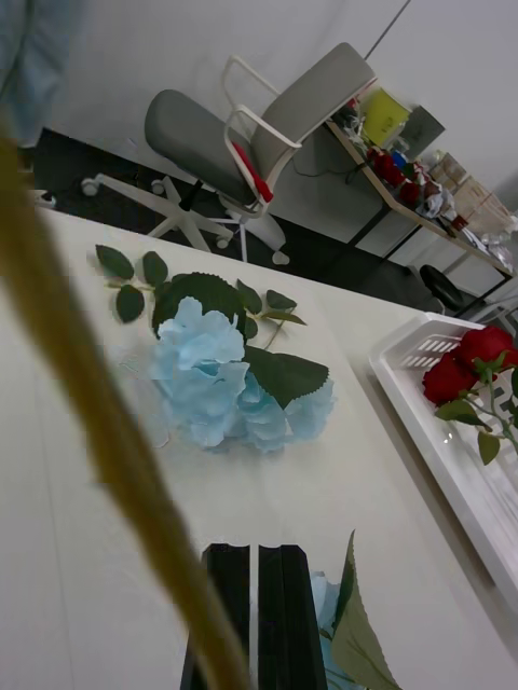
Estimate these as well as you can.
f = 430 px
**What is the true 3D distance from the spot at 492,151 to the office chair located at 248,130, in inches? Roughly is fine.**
78 in

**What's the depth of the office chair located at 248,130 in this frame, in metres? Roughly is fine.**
1.86 m

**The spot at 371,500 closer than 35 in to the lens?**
yes

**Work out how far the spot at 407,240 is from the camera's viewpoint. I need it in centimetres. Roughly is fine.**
349 cm

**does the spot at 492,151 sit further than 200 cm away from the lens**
yes

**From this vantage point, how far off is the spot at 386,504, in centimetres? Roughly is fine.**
47 cm

